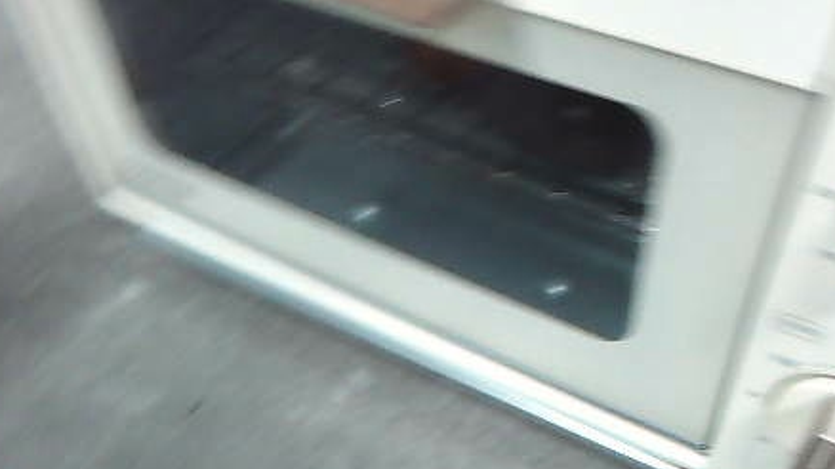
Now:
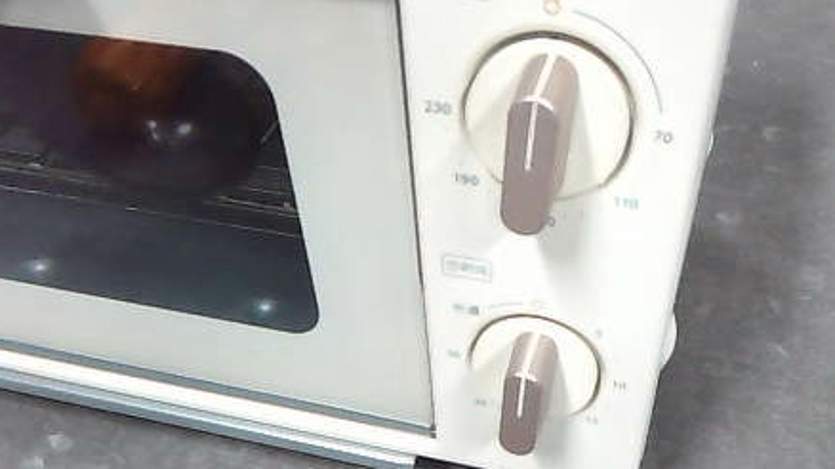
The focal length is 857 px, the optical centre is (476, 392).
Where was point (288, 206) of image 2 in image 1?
[632, 232]
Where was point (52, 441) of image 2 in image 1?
[353, 379]
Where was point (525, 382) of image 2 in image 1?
[831, 445]
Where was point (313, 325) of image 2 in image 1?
[618, 337]
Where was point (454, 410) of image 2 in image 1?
[735, 440]
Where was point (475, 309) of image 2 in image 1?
[790, 362]
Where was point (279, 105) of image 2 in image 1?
[665, 156]
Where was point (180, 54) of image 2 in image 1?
[581, 99]
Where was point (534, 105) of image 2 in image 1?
out of view
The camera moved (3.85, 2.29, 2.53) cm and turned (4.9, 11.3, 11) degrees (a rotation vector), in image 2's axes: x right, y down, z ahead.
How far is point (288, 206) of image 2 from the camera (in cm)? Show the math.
In image 1: (632, 232)
Lens distortion: small
Without the rotation = (632, 232) rotated by (-4.9, -11.3, -11) degrees = (436, 298)
Shift in x = 436 - 288 = 148 px
Pixels from centre = 436 - 476 = -40 px
Depth = (focal length * move right - pixels from centre * move ahead) / shift = (857 * 3.85 - (-40) * 2.53) / 148 = (3299.45 - (-101.2)) / 148 = 3400.65 / 148 = 23.0 cm
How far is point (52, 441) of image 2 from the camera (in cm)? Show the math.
In image 1: (353, 379)
Lens distortion: small
Without the rotation = (353, 379) rotated by (-4.9, -11.3, -11) degrees = (180, 495)
Shift in x = 180 - 52 = 128 px
Pixels from centre = 180 - 476 = -296 px
Depth = (focal length * move right - pixels from centre * move ahead) / shift = (857 * 3.85 - (-296) * 2.53) / 128 = (3299.45 - (-748.88)) / 128 = 4048.33 / 128 = 31.6 cm
